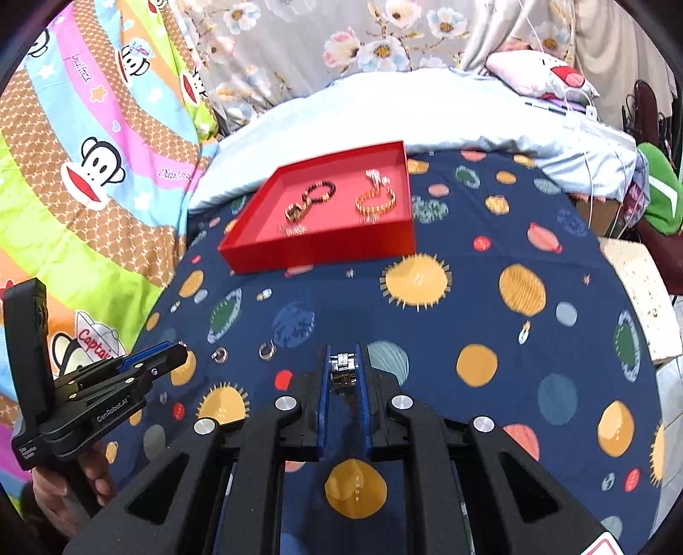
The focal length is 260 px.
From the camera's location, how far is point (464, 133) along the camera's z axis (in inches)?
15.53

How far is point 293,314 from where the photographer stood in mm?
275

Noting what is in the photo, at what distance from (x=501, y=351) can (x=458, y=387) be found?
48 mm

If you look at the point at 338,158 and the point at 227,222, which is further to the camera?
the point at 227,222

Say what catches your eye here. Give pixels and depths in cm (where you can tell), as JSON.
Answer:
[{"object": "silver metal link band", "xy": [344, 370]}, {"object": "red tray", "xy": [325, 252], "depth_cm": 28.9}]

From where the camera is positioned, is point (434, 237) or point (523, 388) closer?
point (523, 388)

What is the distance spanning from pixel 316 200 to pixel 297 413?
0.382 metres

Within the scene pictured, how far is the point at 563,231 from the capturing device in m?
0.236

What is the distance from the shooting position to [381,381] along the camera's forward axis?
90 millimetres

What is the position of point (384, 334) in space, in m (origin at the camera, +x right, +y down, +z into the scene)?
(0.037, 0.041, 0.230)

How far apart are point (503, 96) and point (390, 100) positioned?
1.263 feet

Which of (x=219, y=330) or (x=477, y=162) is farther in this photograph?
(x=477, y=162)

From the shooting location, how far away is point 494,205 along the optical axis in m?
0.296

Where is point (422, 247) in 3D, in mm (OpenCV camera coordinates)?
(87, -44, 280)

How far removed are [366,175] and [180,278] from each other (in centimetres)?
36.9

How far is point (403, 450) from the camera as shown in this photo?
6.3 cm

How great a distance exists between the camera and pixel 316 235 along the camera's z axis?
272 mm

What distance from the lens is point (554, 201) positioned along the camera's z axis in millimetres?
271
